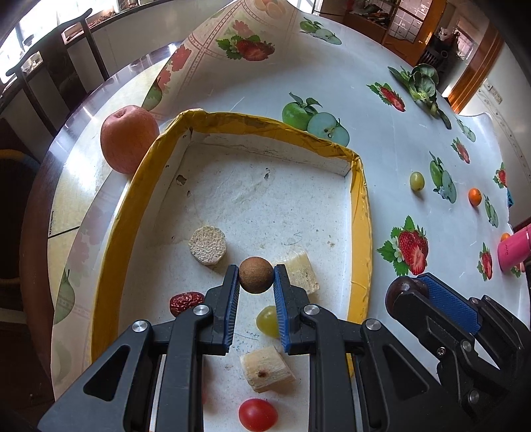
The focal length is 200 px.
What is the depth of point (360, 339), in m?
0.063
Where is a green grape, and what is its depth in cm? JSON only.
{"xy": [266, 320], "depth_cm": 13.5}
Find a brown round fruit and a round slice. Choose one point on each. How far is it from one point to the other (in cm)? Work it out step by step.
Brown round fruit: at (255, 270), depth ≈ 11.2 cm
Round slice: at (207, 245), depth ≈ 15.6 cm
Gap in the image plane ≈ 3.8 cm
Depth gap = 15.6 − 11.2 = 4.4 cm
Straight-line distance = √(gap in the image plane² + depth gap²) = √(3.8² + 4.4²) = 5.8 cm
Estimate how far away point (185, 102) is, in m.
0.226
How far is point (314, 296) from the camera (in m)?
0.161
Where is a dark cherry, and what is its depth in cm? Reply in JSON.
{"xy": [404, 284], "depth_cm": 8.6}
